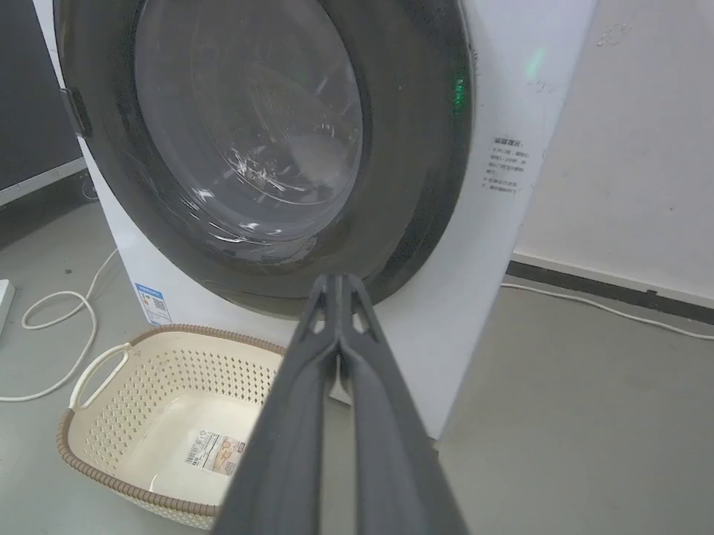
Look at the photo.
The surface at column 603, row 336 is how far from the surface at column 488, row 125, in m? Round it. approx 0.72 m
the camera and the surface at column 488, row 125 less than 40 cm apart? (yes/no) Yes
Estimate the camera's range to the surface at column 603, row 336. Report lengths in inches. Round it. Somewhere near 32 in.
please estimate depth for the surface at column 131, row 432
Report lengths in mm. Approximately 546 mm.
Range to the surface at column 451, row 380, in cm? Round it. 49 cm or so.
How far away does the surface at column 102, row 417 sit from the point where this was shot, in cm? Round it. That's 49 cm.
